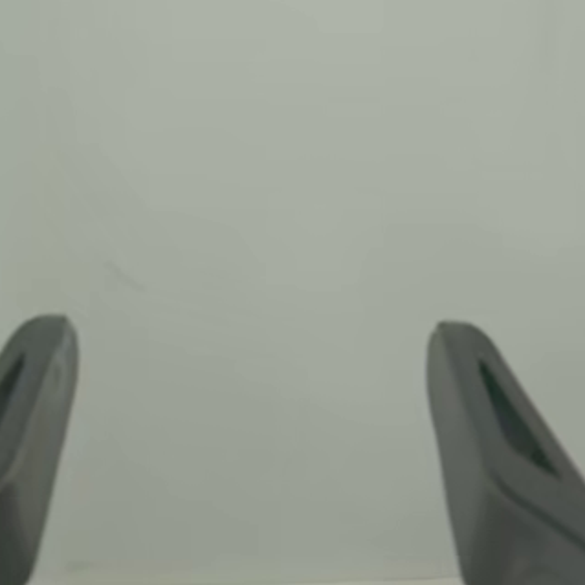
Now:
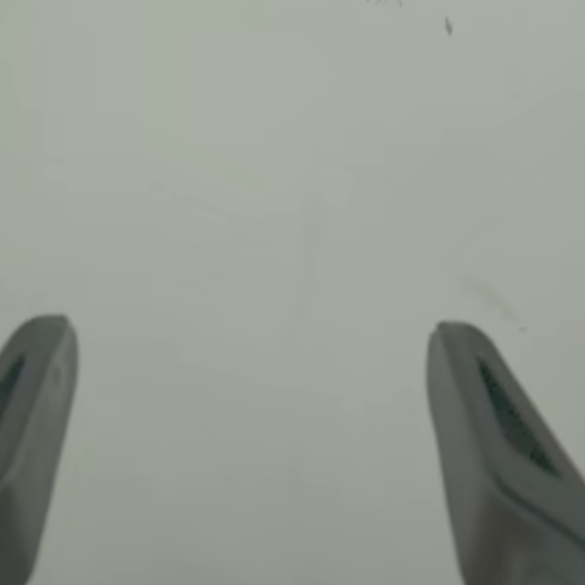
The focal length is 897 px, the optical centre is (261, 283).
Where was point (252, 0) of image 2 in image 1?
out of view
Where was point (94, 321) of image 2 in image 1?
[327, 149]
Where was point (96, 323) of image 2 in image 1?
[329, 151]
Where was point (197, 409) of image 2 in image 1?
[435, 225]
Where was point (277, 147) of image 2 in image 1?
out of view
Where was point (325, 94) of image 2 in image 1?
out of view
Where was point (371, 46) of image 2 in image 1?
out of view
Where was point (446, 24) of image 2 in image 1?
out of view
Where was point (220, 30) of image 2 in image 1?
out of view
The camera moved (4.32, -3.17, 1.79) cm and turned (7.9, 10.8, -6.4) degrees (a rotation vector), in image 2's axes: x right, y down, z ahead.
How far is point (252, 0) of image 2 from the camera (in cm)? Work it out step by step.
In image 1: out of view, so can't triangulate
Depth: about 50.6 cm
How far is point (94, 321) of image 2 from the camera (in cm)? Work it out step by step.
In image 1: (327, 149)
Lens distortion: small
With the camera's turn undone = (327, 149) rotated by (-7.9, -10.8, 6.4) degrees = (165, 272)
Shift in x = 165 - 94 = 71 px
Pixels from centre = 165 - 261 = -96 px
Depth = (focal length * move right - pixels from centre * move ahead) / shift = (897 * 4.32 - (-96) * 1.79) / 71 = (3875.04 - (-171.84)) / 71 = 4046.88 / 71 = 57.0 cm
